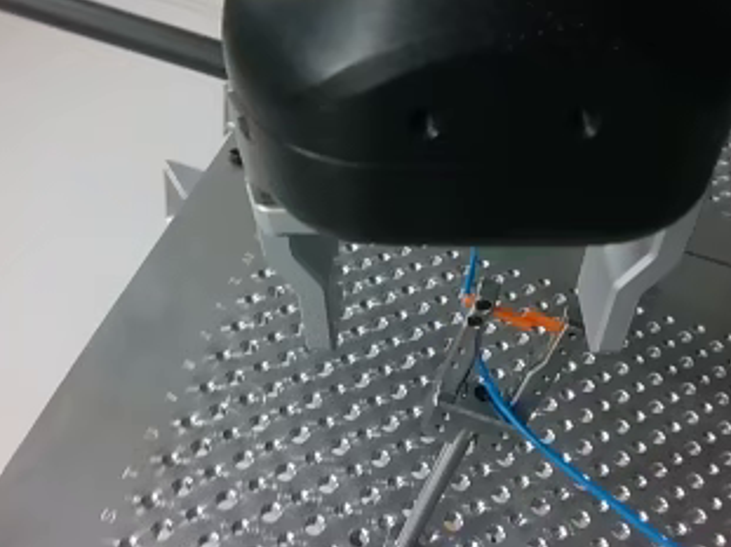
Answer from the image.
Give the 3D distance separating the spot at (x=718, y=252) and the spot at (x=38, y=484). About 43.3 centimeters
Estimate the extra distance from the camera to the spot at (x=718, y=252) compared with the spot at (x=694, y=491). About 13.1 centimeters
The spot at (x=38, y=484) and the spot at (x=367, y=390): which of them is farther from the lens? The spot at (x=367, y=390)
